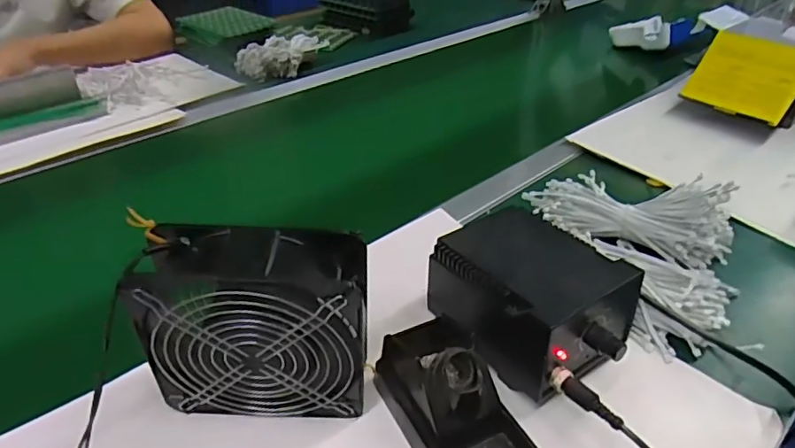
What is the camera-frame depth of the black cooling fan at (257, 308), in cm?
39.7
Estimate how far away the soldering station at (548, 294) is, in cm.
48.3
